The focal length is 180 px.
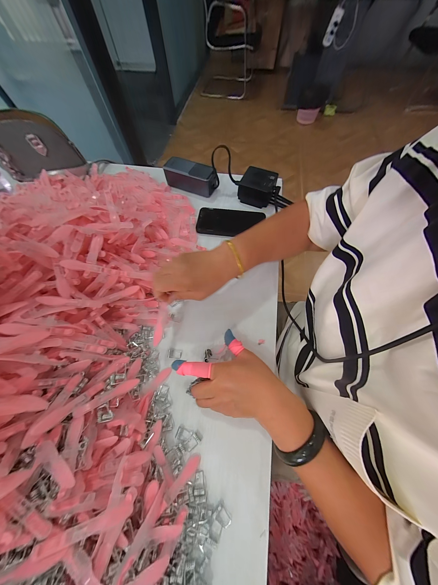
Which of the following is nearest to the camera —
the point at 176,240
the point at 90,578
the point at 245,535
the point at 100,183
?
the point at 90,578

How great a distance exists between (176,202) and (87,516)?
0.518m

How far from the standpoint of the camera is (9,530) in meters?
0.161

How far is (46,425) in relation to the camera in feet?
0.675

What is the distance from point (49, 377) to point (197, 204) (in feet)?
1.405

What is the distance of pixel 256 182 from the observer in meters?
0.434

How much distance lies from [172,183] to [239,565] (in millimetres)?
689

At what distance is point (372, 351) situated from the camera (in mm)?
193

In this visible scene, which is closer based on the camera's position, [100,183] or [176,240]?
[176,240]

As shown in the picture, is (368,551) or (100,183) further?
(100,183)

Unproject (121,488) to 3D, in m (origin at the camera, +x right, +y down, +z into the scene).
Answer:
(-0.110, 0.222, 0.209)

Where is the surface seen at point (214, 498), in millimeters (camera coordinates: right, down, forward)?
(-6, 270, 242)

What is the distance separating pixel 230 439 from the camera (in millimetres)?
267

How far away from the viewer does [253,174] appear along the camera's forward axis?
444 millimetres

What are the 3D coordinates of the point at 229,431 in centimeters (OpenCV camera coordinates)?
(1.5, 20.4, 27.1)

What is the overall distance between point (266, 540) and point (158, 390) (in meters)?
0.223

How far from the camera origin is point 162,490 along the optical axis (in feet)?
0.757

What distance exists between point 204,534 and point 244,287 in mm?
342

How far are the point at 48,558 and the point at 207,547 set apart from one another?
0.166m

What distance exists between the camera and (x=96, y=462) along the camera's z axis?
0.224 meters

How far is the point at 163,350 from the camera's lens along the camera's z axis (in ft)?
1.056

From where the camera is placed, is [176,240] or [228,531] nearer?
[228,531]

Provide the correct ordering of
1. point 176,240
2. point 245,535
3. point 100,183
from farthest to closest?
1. point 100,183
2. point 176,240
3. point 245,535
